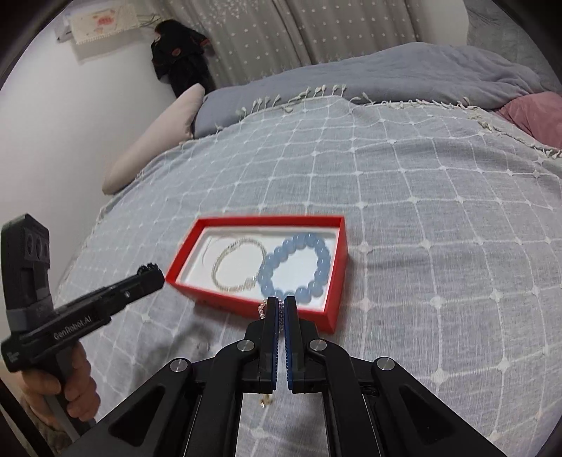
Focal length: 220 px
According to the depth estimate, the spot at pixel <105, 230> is 57 cm from the camera.
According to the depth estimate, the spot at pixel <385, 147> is 31 cm from the camera.
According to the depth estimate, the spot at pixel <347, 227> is 25 cm from the camera.
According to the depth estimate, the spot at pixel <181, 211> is 41 cm from the camera.
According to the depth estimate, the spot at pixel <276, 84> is 66 cm from the camera.
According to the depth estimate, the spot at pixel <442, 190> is 23 cm from the camera.
